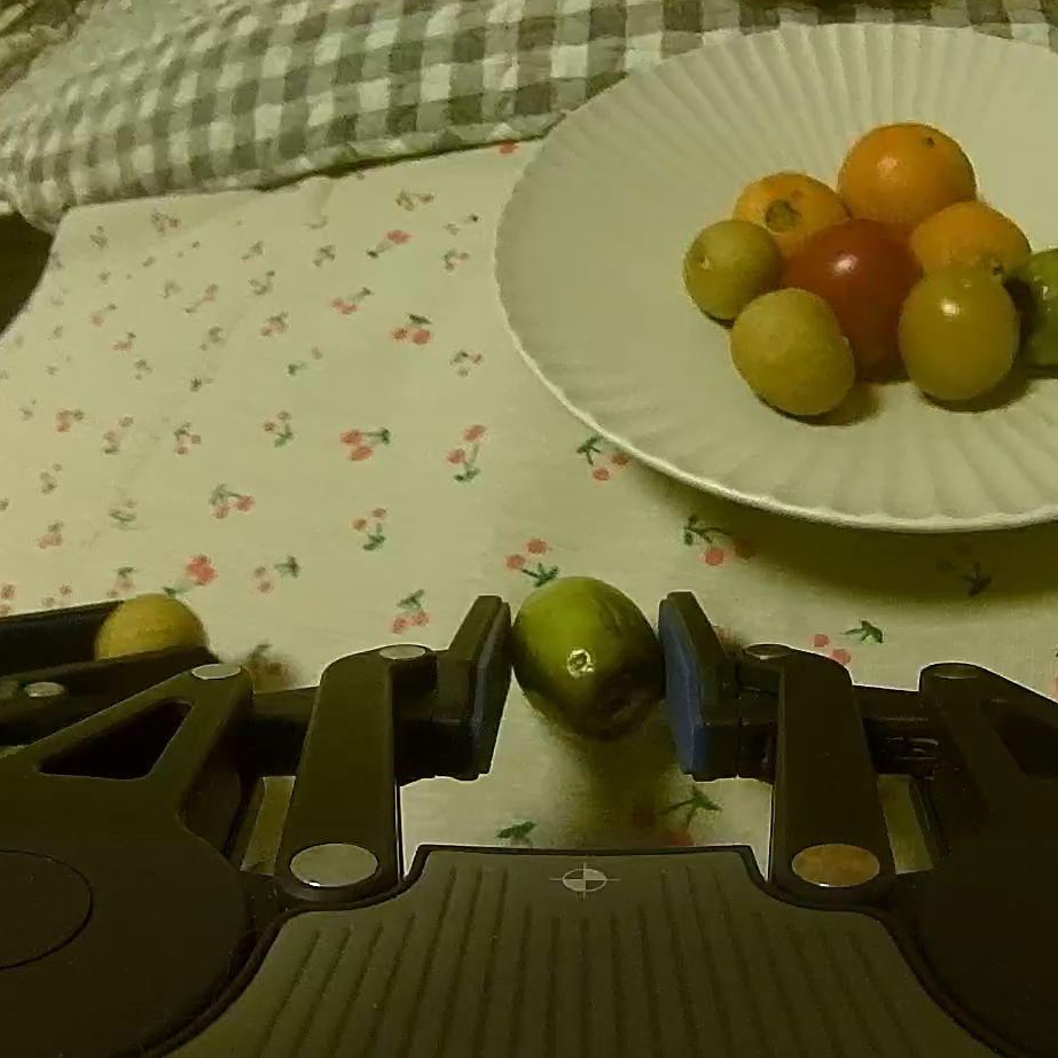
How far off is the cherry-print cloth at (264, 406) from whoever took this picture in centimetres? Roughly is fine. Reply in plain English.
I'd say 27 centimeters.
Say which is more distant from the camera: the green fruit at (582, 649) or the yellow fruit at (958, 235). Reply in plain English.
Looks like the yellow fruit.
